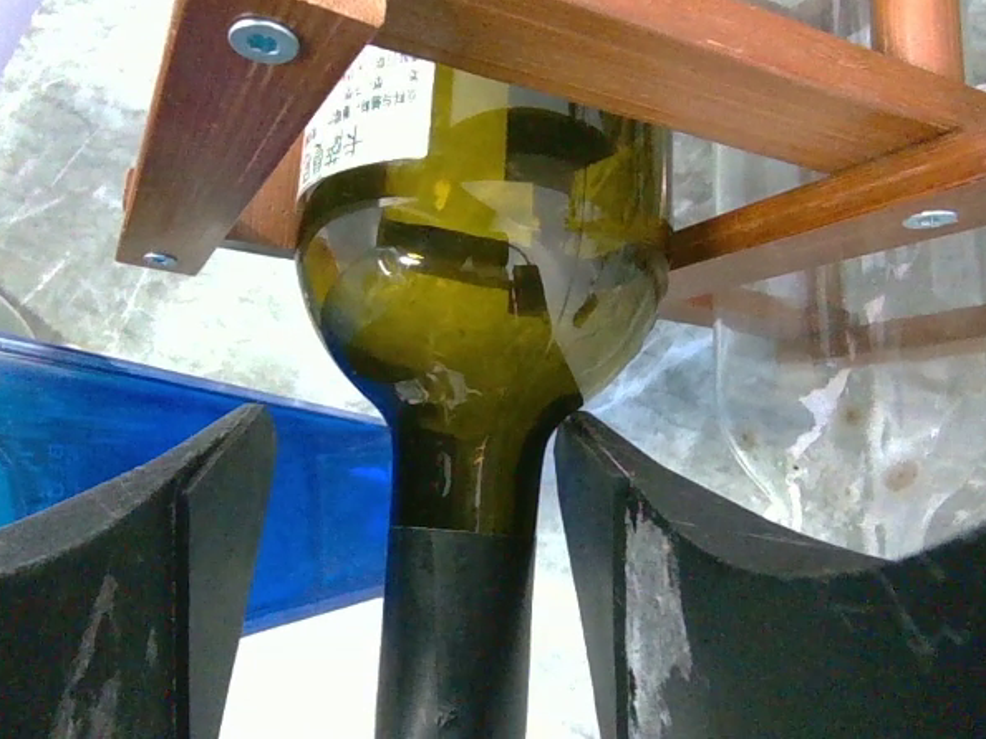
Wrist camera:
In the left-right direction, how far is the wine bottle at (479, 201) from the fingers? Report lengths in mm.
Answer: Best guess: 12 mm right.
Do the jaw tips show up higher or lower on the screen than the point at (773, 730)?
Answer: The jaw tips are higher in the photo.
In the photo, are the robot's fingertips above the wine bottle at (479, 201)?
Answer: No.
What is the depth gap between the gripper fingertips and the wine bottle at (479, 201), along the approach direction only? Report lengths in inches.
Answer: Roughly 0.4 in.
